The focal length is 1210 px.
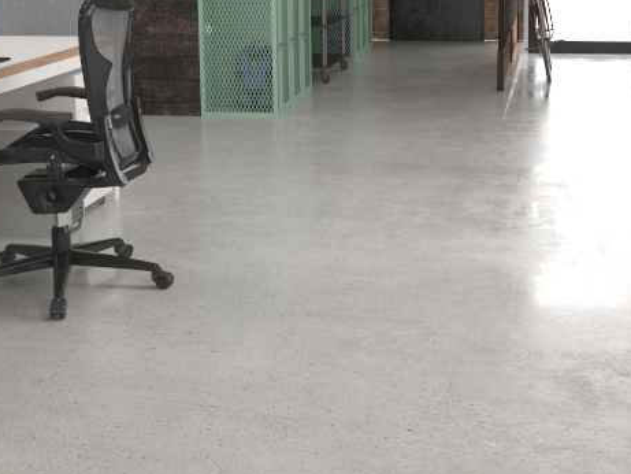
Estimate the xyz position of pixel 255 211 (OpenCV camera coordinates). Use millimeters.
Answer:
(-271, -116, 5469)

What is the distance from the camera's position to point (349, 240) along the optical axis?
497 centimetres

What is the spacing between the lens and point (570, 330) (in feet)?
12.8

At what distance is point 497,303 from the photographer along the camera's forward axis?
13.7 feet

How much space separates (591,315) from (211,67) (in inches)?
186

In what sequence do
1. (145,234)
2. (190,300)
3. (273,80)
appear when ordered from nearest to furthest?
(190,300) < (145,234) < (273,80)

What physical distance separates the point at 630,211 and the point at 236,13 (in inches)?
146

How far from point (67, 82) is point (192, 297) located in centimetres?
139

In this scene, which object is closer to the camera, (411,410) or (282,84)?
(411,410)

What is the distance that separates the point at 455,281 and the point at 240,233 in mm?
1085

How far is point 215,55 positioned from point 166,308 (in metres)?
4.04

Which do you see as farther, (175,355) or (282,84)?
(282,84)

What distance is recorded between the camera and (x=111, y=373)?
3.59 metres

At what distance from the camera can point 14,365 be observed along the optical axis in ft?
12.0

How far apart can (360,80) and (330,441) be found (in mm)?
6809

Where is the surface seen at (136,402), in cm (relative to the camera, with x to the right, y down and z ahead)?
(-49, 45, 338)

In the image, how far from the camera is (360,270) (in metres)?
4.56

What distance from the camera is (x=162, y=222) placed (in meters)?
5.30

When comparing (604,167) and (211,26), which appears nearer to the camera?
(604,167)

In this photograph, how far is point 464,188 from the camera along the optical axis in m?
5.87

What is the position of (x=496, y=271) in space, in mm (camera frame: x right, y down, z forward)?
(668, 126, 4519)

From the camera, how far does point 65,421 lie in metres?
3.26

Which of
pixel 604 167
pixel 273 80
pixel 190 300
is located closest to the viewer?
pixel 190 300
